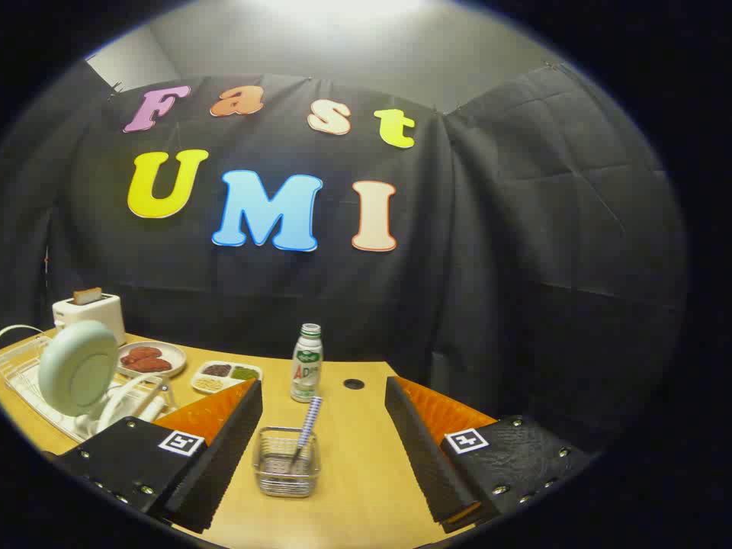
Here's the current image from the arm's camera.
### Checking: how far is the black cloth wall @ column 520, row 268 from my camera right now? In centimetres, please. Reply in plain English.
In camera coordinates, the black cloth wall @ column 520, row 268 has a depth of 64.5 cm.

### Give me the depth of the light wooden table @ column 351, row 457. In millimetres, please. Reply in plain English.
From the lens, the light wooden table @ column 351, row 457 is about 274 mm away.

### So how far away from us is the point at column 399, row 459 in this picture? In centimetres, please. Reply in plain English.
Looking through the camera, the point at column 399, row 459 is about 27.4 cm away.

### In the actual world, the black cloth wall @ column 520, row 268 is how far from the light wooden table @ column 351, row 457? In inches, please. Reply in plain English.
The light wooden table @ column 351, row 457 lies at a distance from the black cloth wall @ column 520, row 268 of about 27.1 in.

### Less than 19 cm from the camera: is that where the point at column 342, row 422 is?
no

